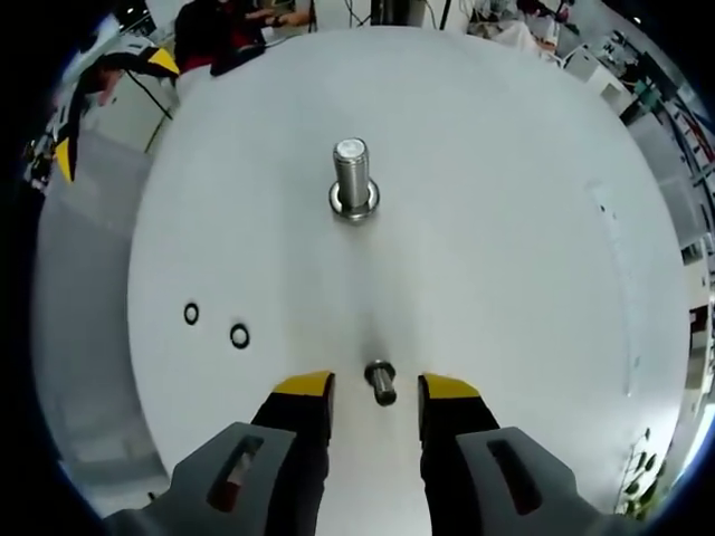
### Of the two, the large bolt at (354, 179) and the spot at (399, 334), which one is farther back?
spot at (399, 334)

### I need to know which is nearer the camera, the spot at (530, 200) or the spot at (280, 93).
spot at (530, 200)

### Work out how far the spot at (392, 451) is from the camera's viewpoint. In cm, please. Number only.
13.6

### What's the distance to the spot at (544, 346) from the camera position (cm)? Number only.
15.0

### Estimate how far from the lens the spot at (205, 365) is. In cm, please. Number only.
14.9

